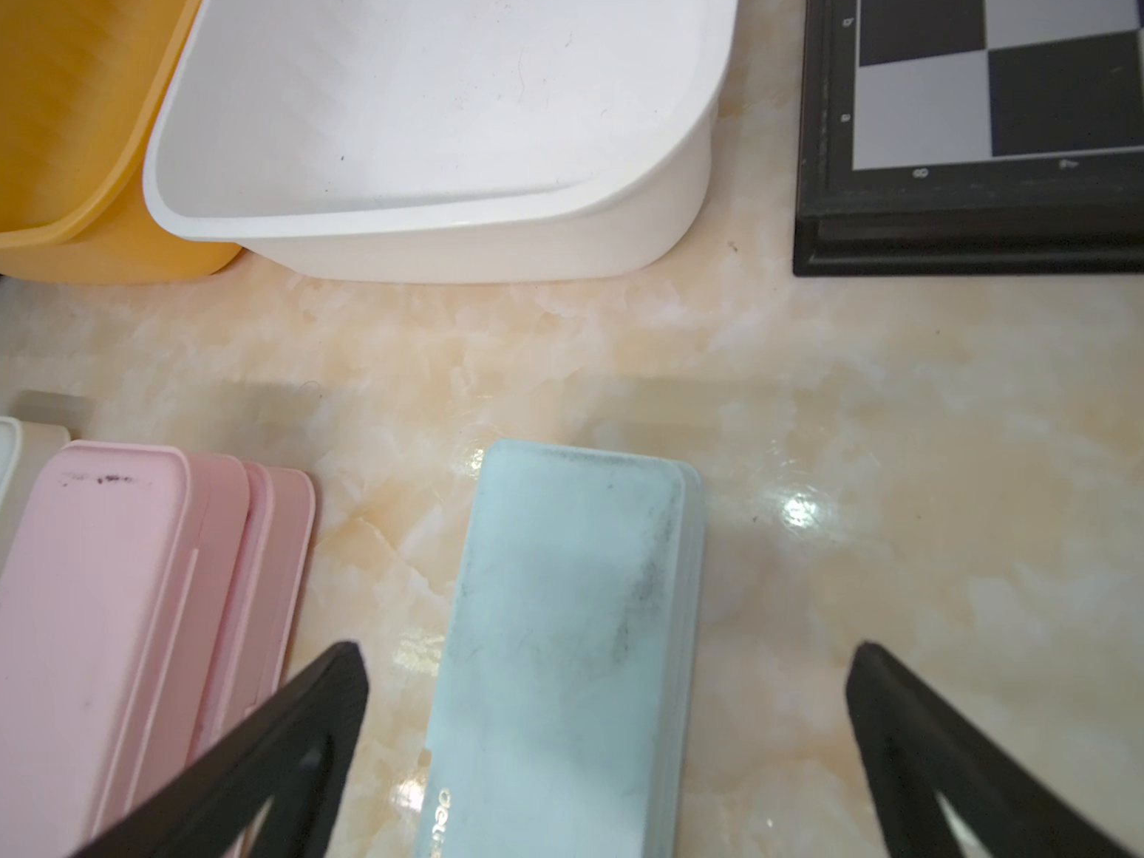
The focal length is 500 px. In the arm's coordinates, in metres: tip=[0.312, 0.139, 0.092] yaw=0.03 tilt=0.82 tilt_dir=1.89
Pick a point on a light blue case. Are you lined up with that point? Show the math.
Light blue case: at (567, 584)
Going straight down, the gripper lands at: (648, 657)
Gap right in the image: about -0.022 m
Gap up in the image: about 0.016 m
Image right, in the arm's axes = (cos(yaw), sin(yaw)) = (cos(0.03), sin(0.03)) = (1.000, 0.030)
Image up, in the arm's axes = (-sin(yaw), cos(yaw)) = (-0.030, 1.000)
Move = gap right * image right + gap up * image up = -0.022 * (1.000, 0.030) + 0.016 * (-0.030, 1.000) = (-0.022, 0.015) m
Target = tip + move = (0.312, 0.139) + (-0.022, 0.015) = (0.290, 0.154) m
Length of the move = sqrt((-0.022)^2 + 0.015^2) = 0.027 m
Lined up (within 0.02 m)? 0.027 >= 0.02, so no
